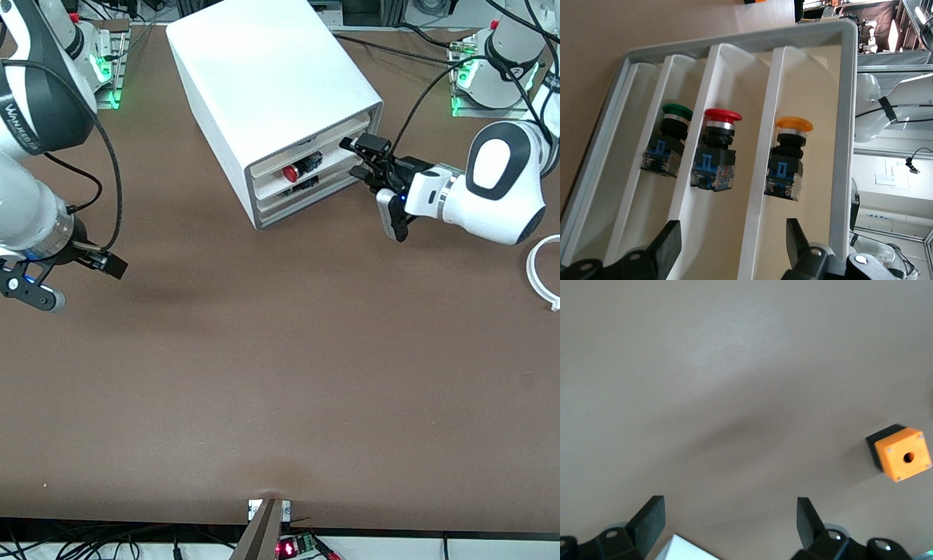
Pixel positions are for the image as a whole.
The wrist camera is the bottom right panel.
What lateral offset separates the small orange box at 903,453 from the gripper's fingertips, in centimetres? right: 29.8 cm
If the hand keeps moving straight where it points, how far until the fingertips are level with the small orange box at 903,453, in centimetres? roughly 23.9 cm
